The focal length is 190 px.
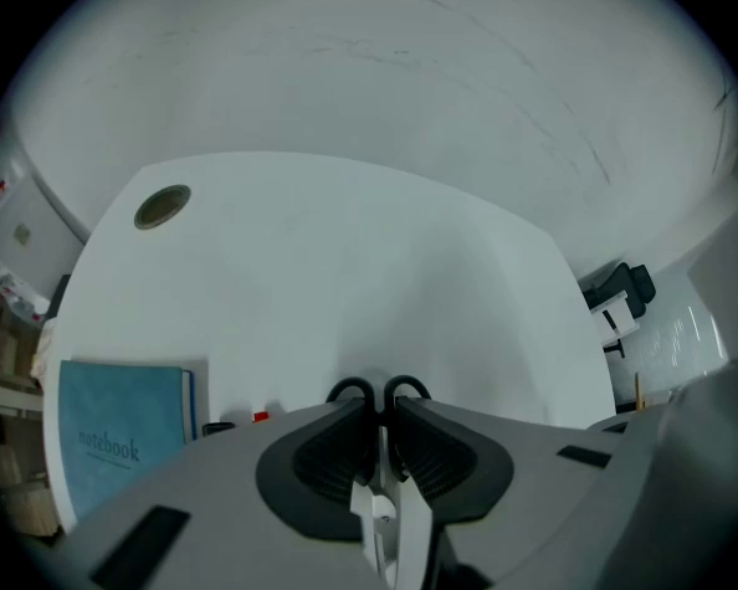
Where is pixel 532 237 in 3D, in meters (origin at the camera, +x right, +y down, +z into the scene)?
(0.369, -0.136, 0.336)

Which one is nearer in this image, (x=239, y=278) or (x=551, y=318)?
(x=239, y=278)

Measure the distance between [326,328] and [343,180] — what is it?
19.0 centimetres

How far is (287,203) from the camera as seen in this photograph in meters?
0.18

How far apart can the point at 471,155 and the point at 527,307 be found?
309mm

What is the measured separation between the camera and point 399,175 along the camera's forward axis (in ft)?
0.87

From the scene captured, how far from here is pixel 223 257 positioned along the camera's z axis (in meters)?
0.13

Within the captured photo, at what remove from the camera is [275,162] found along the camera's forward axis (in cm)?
20.8

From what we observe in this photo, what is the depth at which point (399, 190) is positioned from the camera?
24.1cm

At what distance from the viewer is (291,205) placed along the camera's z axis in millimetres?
176

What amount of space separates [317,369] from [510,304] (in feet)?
0.75

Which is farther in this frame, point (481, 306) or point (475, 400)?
point (481, 306)

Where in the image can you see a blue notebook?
(116,437)

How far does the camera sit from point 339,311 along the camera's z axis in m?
0.14

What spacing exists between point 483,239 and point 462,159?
7.52 inches

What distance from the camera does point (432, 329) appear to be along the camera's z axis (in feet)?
0.50

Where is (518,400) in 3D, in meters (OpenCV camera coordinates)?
(0.150, 0.105, 0.140)

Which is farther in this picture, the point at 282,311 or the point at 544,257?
the point at 544,257
